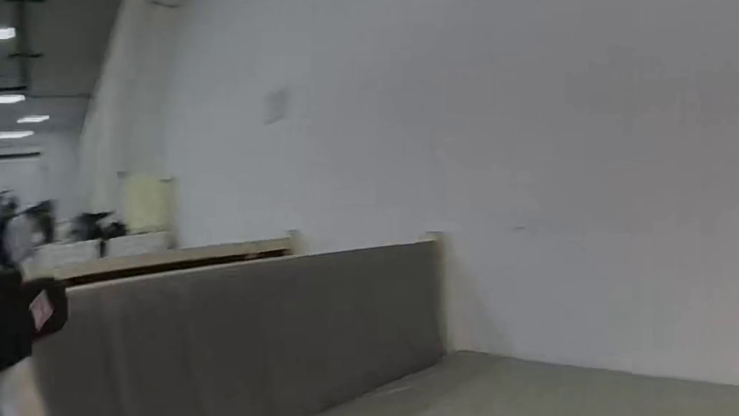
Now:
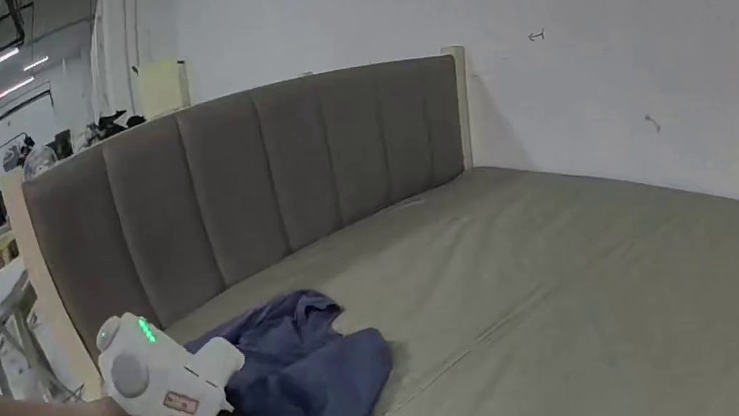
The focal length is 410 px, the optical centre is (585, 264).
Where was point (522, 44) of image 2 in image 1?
[502, 233]
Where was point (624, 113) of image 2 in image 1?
[598, 302]
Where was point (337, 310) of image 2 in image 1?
out of view
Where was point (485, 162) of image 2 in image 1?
[465, 346]
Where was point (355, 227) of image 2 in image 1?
[343, 408]
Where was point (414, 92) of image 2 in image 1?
[399, 276]
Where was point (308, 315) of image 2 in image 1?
out of view
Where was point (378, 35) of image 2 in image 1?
[364, 206]
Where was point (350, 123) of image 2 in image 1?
[340, 305]
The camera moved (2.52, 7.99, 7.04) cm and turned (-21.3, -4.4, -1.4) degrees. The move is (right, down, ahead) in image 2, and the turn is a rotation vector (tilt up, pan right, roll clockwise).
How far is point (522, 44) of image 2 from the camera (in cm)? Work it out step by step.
In image 1: (502, 233)
Lens distortion: too large to triangulate
Depth by eye ≈ 103.7 cm
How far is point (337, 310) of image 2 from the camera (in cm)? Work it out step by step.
In image 1: out of view, so can't triangulate
Depth by eye ≈ 55.7 cm
